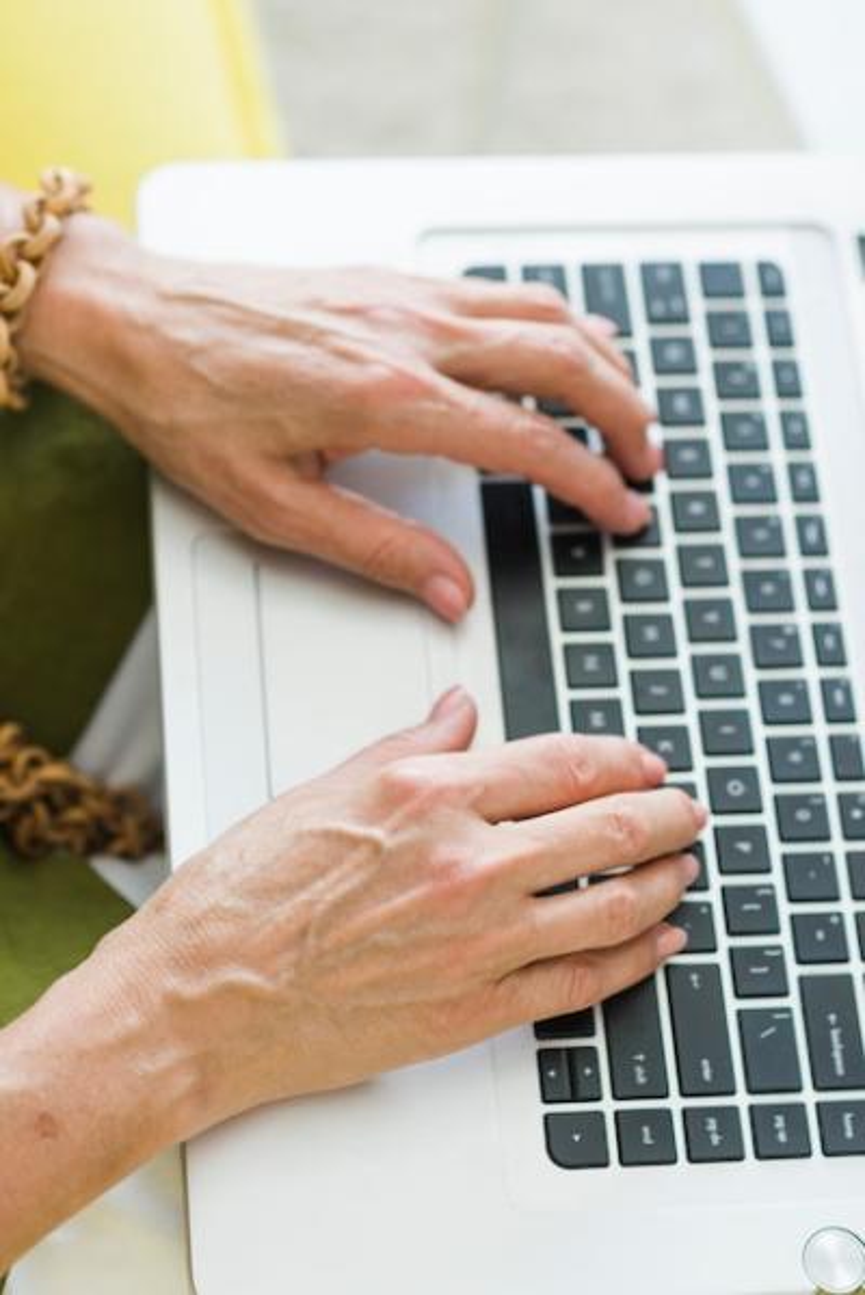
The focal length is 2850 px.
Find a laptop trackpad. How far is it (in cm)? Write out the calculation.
Location: (340, 656)
Edges: (327, 768), (338, 571)
Span in the image = √((338 - 327)² + (768 - 571)²) = 197 px
Actual span ≈ 6.5 cm
Distance = focal length × actual span / span in the image = 2850 × 6.5 / 197 = 94.0 cm
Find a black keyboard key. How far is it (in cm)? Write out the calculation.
Location: (520, 610)
Edges: (504, 483), (533, 731)
Span in the image = √((533 - 504)² + (731 - 483)²) = 250 px
Actual span ≈ 8.3 cm
Distance = focal length × actual span / span in the image = 2850 × 8.3 / 250 = 94.6 cm
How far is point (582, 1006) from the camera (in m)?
0.879
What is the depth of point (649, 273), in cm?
99.5
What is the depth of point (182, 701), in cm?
92.8
